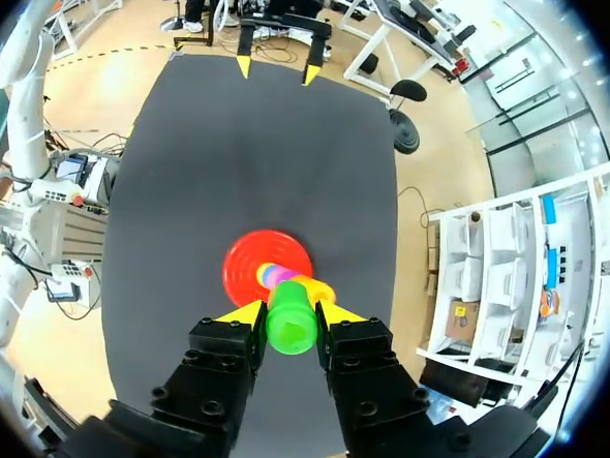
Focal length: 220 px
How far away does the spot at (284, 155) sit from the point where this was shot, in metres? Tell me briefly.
From where the picture was taken, the spot at (284, 155) is about 0.456 m away.
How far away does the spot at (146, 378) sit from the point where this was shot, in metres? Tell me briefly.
From where the picture was taken, the spot at (146, 378) is about 0.294 m away.
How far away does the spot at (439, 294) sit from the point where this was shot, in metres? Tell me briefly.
From where the picture was taken, the spot at (439, 294) is about 1.352 m away.
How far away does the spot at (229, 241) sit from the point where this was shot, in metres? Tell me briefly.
From where the picture was taken, the spot at (229, 241) is about 0.399 m away.
